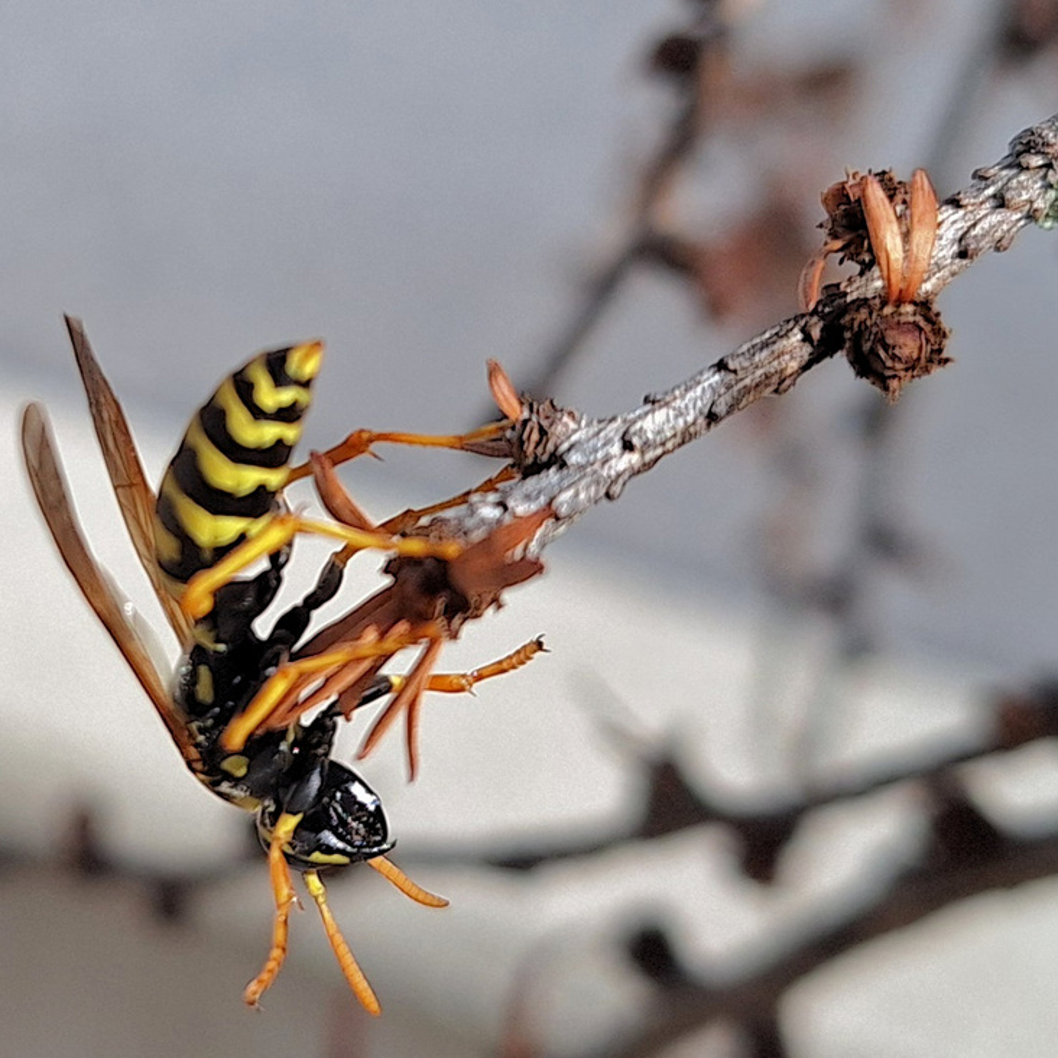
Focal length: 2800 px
In real life, the wasp @ [230, 600] is about 2.0 centimetres long.
The distance from the camera to the wasp @ [230, 600] is 7.9 centimetres.
